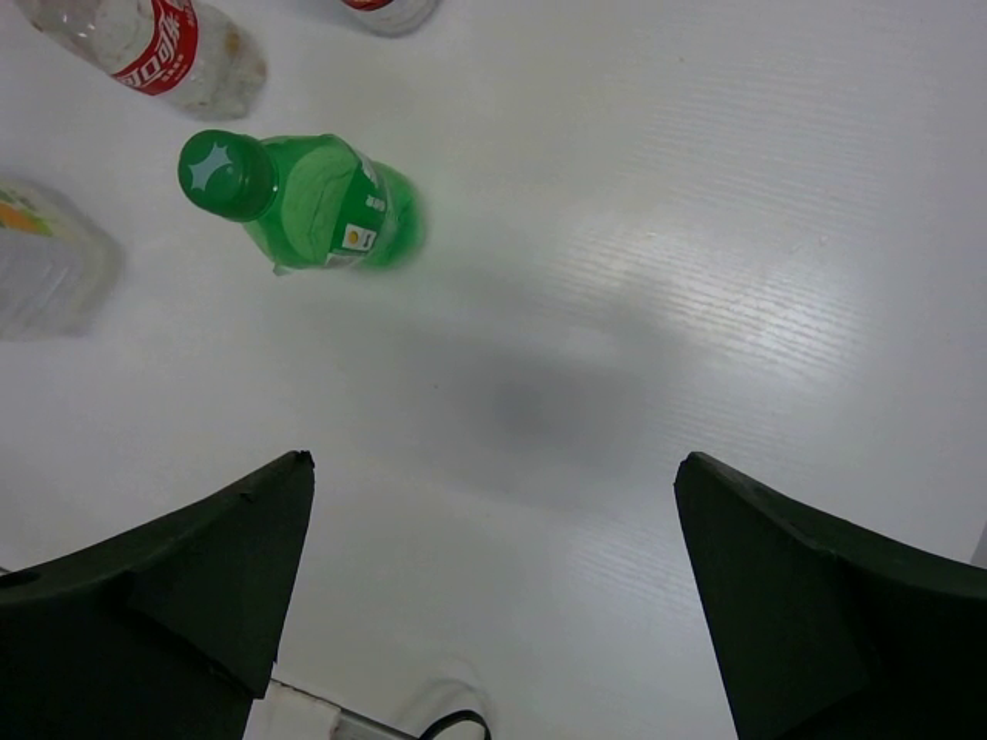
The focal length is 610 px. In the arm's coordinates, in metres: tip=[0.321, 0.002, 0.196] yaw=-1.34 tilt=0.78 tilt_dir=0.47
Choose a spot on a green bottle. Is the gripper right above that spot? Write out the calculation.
Green bottle: at (320, 207)
Where the gripper would land: (577, 379)
Offset right in the image ~ -0.101 m
Offset up in the image ~ 0.083 m
Image right, in the arm's axes = (cos(yaw), sin(yaw)) = (cos(-1.34), sin(-1.34)) = (0.229, -0.973)
Image up, in the arm's axes = (-sin(yaw), cos(yaw)) = (0.973, 0.229)
Move = offset right * image right + offset up * image up = -0.101 * (0.229, -0.973) + 0.083 * (0.973, 0.229) = (0.058, 0.117) m
Target = tip + move = (0.321, 0.002) + (0.058, 0.117) = (0.379, 0.119) m
Length of the move = sqrt(0.058**2 + 0.117**2) = 0.131 m
Lined up (within 0.02 m)? 0.131 >= 0.02, so no
